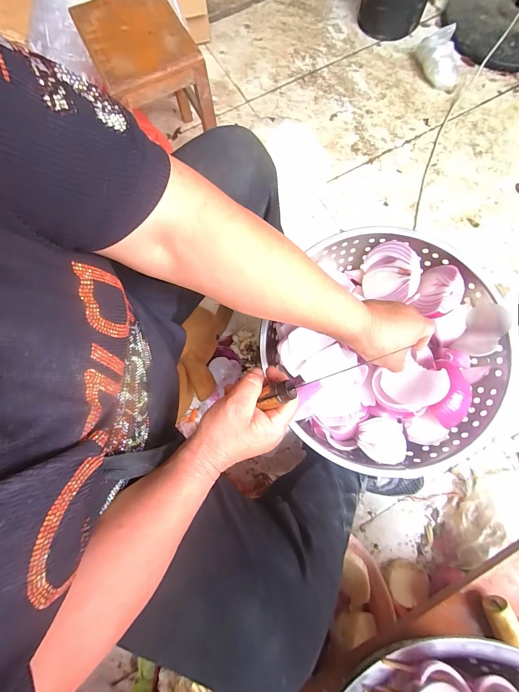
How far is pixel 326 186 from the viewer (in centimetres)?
86.5

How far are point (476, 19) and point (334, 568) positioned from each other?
160.8 cm

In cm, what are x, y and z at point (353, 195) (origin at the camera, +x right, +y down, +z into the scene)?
(28.0, -45.1, 86.2)

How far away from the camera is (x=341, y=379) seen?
37.3 cm

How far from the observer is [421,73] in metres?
0.947

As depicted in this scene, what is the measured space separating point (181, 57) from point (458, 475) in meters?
1.076

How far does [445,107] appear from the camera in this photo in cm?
92.2

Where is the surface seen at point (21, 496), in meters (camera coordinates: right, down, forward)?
(-0.127, 0.079, 0.160)

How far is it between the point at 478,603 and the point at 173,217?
572mm

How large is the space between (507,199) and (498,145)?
20.2 cm

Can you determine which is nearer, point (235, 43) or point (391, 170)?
point (391, 170)

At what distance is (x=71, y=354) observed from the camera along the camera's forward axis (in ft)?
0.577

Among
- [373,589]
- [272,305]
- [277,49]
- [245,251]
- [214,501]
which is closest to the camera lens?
[245,251]

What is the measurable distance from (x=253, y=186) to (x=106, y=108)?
191mm

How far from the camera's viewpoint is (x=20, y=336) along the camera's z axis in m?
0.152

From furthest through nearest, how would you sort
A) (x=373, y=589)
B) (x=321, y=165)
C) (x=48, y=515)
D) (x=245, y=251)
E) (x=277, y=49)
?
(x=277, y=49)
(x=321, y=165)
(x=373, y=589)
(x=245, y=251)
(x=48, y=515)

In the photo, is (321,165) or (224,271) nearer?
(224,271)

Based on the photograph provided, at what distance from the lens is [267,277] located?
245 millimetres

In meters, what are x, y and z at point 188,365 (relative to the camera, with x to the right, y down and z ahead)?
(-0.131, 0.035, 0.547)

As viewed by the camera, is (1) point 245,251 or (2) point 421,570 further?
(2) point 421,570

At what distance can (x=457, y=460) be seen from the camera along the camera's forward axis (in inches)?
27.32

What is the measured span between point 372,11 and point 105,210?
137.7 cm

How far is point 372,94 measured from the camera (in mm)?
943
